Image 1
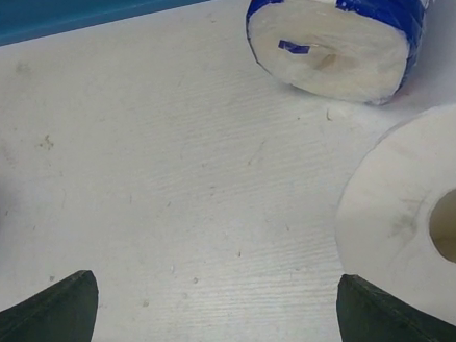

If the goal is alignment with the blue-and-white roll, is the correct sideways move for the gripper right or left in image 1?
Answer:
right
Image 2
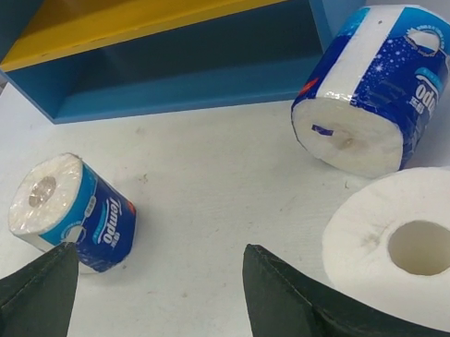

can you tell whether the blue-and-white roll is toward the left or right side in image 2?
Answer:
left
